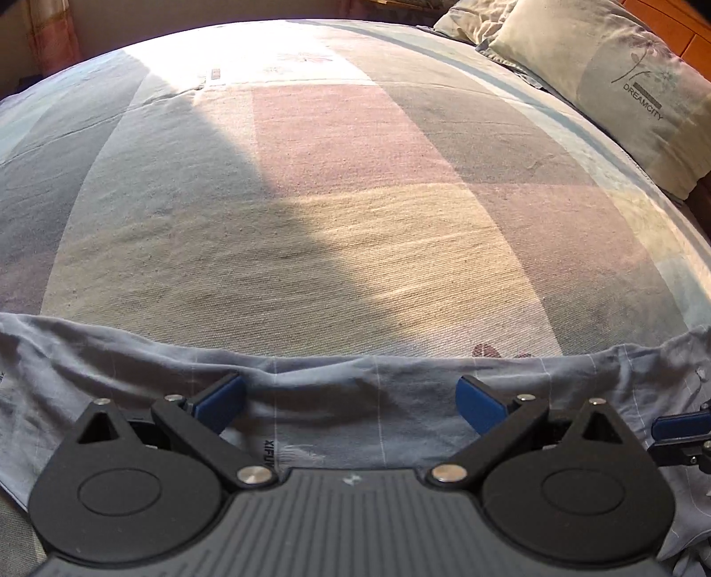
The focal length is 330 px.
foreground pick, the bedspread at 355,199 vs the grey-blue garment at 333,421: The grey-blue garment
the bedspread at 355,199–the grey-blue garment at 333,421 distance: 0.160 m
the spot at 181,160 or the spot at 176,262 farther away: The spot at 181,160
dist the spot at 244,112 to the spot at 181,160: 0.105 m
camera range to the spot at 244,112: 0.307 m
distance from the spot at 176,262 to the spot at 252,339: 0.077 m
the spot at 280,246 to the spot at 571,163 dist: 0.407 m
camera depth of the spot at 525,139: 0.364 m
